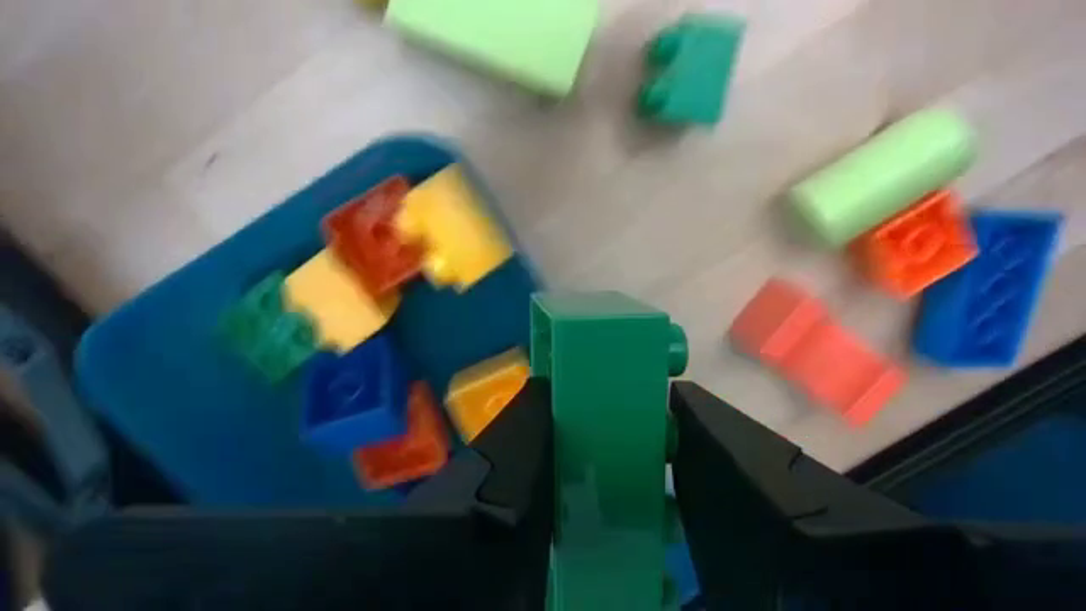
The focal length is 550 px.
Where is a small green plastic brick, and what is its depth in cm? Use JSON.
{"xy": [608, 345], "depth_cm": 8.4}
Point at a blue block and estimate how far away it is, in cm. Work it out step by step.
Pixel: (978, 304)
Edge pixels: (956, 366), (1010, 212)
Span in pixels = √((1010 − 956)² + (366 − 212)²) = 163 px
Physical span ≈ 6.4 cm
Distance from the camera = focal length × physical span ÷ span in pixels = 550 × 6.4 ÷ 163 = 21.6 cm
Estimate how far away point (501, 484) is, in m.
0.07
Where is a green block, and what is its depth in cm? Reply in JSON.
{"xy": [691, 53], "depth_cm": 17.3}
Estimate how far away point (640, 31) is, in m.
0.20
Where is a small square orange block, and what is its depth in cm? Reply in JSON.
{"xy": [918, 246], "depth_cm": 21.0}
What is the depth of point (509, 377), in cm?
20.9
